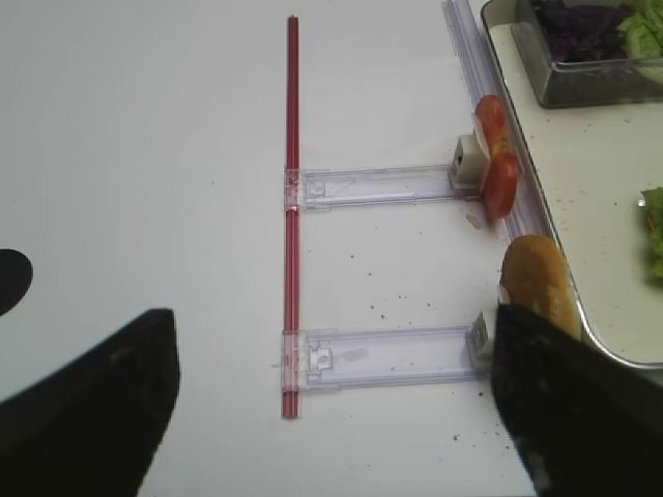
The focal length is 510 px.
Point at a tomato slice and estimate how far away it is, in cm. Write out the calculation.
Position in the image: (500, 185)
Opposite edges: (494, 219), (507, 152)
Size in the image = √((507 - 494)² + (219 - 152)²) = 68 px
True size ≈ 4.8 cm
Depth = focal length × true size / size in the image = 510 × 4.8 / 68 = 36.0 cm
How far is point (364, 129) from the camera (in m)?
0.44
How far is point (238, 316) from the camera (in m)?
0.35
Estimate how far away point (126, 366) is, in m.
0.09
